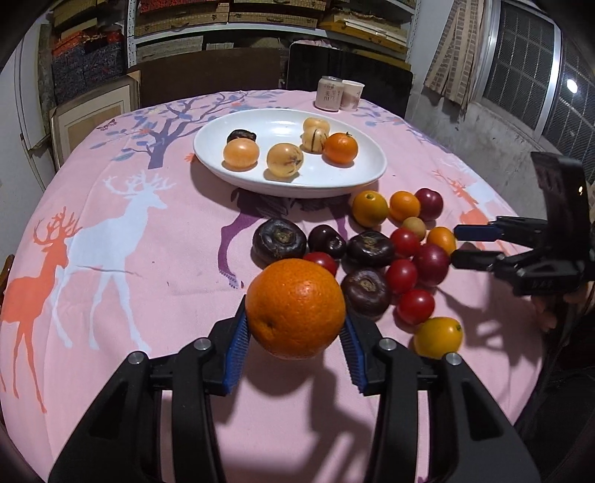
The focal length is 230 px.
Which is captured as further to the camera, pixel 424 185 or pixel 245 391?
pixel 424 185

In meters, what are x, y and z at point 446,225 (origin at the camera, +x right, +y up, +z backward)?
(0.200, 0.026, -0.251)

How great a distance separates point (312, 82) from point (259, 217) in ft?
4.35

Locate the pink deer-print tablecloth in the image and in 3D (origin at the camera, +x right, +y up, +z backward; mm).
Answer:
(112, 242), at (-176, 3, -169)

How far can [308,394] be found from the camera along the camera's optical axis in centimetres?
12.1

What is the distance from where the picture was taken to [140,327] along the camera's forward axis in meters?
0.13

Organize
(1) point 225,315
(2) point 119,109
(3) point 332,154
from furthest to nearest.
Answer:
(2) point 119,109 → (3) point 332,154 → (1) point 225,315

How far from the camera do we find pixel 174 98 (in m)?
0.97

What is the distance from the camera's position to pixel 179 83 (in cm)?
91.8

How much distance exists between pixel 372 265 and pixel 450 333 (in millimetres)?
82

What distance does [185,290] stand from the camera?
6.20 inches

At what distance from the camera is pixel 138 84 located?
0.78 metres

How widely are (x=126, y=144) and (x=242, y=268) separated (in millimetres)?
364

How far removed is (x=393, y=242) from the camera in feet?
0.64

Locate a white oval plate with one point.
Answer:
(208, 151)

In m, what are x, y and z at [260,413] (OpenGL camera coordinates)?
(-0.020, -0.101, -0.109)

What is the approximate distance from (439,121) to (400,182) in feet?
5.16

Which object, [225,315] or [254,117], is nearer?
[225,315]

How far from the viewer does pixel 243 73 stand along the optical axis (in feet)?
3.37
